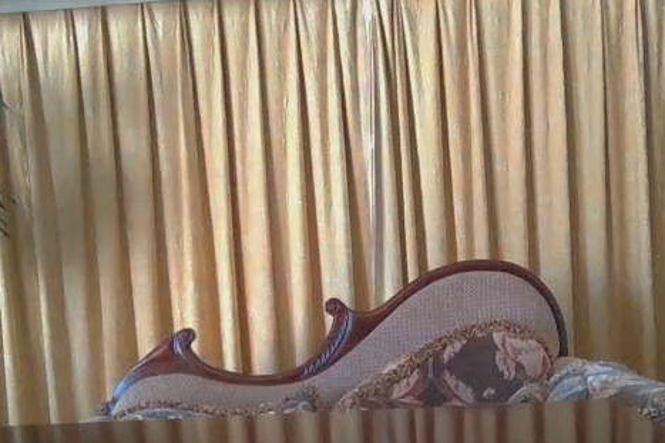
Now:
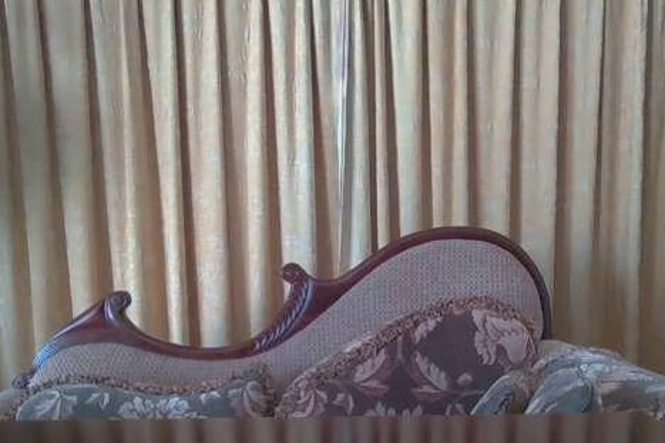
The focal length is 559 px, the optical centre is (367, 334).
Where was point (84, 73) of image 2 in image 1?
[148, 142]
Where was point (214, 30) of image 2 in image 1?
[257, 99]
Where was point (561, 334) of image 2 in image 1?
[580, 352]
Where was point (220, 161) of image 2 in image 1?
[265, 211]
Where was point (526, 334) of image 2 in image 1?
[541, 351]
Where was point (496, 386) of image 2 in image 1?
[515, 397]
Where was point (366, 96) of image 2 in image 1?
[392, 147]
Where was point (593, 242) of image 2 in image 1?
[606, 267]
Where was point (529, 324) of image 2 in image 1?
[544, 343]
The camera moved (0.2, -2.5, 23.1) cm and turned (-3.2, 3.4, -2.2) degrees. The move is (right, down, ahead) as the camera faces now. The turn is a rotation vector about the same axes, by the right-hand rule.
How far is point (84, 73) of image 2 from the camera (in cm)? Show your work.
In image 1: (148, 142)
Lens distortion: small
With the camera's turn undone = (148, 142) rotated by (3.2, -3.4, 2.2) degrees = (112, 92)
Shift in x = 112 - 84 = 28 px
Pixels from centre = 112 - 367 = -255 px
Depth = (focal length × move right - pixels from centre × move ahead) / shift = (559 × 0.2 - (-255) × 23.1) / 28 = (111.8 - (-5890.5)) / 28 = 6002.3 / 28 = 214.4 cm
